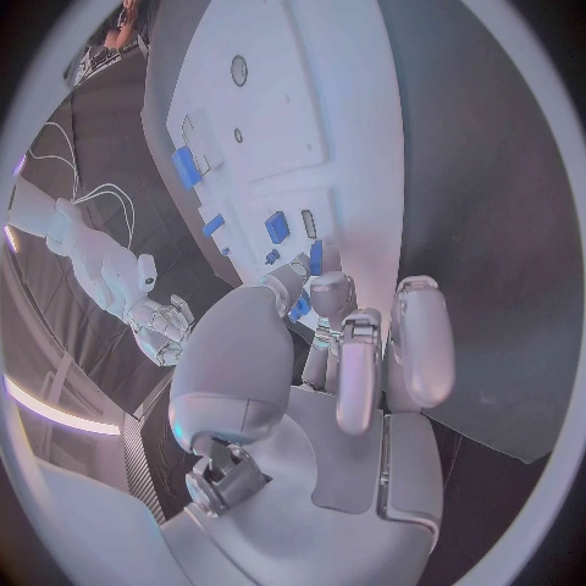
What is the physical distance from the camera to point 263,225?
0.202 metres

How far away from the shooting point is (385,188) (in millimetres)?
87

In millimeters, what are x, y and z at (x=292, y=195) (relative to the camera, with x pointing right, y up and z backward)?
(-2, 71, -134)

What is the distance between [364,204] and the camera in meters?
0.104

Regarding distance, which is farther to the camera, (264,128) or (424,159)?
(264,128)

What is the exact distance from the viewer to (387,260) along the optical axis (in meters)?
0.118

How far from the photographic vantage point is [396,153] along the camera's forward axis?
7.0 centimetres

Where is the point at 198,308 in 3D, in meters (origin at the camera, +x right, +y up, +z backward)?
(-0.807, -0.077, -1.239)

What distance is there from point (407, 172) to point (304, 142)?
0.069 meters

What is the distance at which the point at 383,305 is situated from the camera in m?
0.149

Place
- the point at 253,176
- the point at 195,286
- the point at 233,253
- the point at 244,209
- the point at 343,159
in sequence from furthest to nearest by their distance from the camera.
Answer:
1. the point at 195,286
2. the point at 233,253
3. the point at 244,209
4. the point at 253,176
5. the point at 343,159

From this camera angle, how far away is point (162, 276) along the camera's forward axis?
3.013ft

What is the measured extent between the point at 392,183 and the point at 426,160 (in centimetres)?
2.4

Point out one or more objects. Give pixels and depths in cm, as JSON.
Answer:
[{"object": "board", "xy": [355, 148], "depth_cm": 8.3}]

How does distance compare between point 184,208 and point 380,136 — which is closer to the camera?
point 380,136

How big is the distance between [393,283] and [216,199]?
0.285 m

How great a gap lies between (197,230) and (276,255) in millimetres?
447

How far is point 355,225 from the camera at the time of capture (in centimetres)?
11.9
